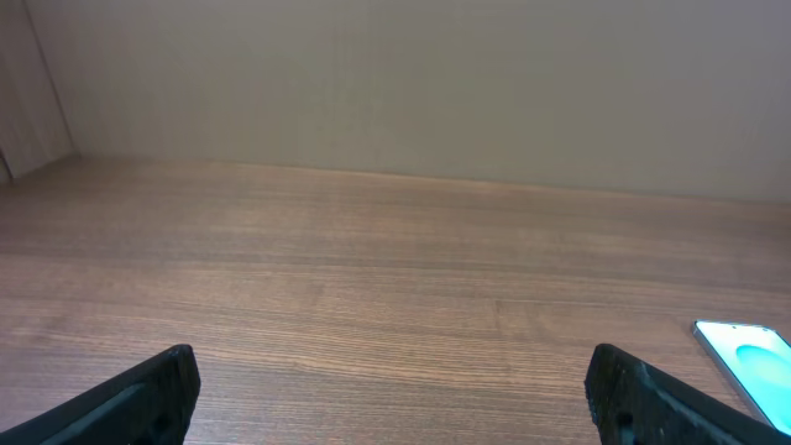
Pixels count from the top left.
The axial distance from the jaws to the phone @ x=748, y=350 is 18.2 centimeters.
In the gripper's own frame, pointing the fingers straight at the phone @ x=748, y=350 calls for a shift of 29.6 centimeters to the right and 17.0 centimeters down.
